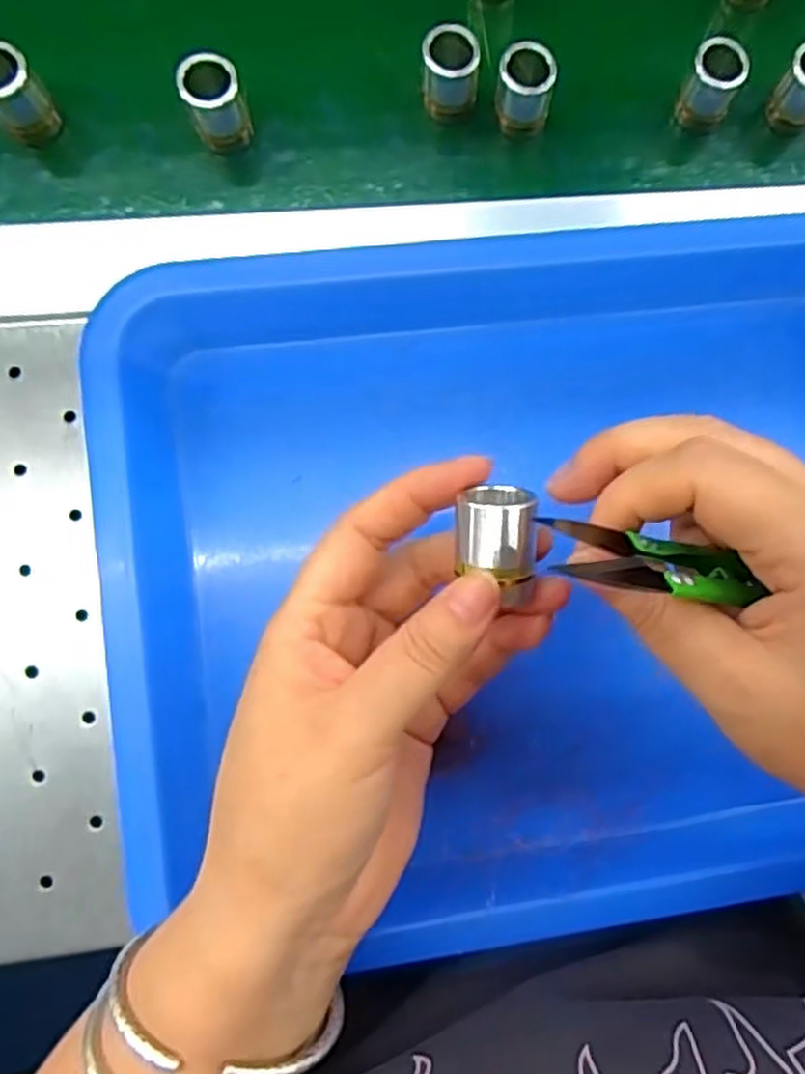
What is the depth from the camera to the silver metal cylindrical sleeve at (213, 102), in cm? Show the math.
Edge pixels: (197, 52), (229, 152)
Actual size across the view ~ 4.2 cm
Size in pixels = sqrt((229 - 197)**2 + (152 - 52)**2) = 105 px
Focal length ~ 740 px
Depth = focal length * actual size / size in pixels = 740 * 4.2 / 105 = 29.6 cm
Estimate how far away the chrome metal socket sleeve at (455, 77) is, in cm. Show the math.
Edge pixels: (450, 23), (450, 119)
Actual size across the view ~ 4.1 cm
Size in pixels = 119 - 23 = 96 px
Depth = focal length * actual size / size in pixels = 740 * 4.1 / 96 = 31.6 cm
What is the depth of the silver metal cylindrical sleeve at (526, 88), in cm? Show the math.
Edge pixels: (531, 40), (520, 134)
Actual size across the view ~ 4.1 cm
Size in pixels = sqrt((531 - 520)**2 + (134 - 40)**2) = 95 px
Depth = focal length * actual size / size in pixels = 740 * 4.1 / 95 = 31.9 cm
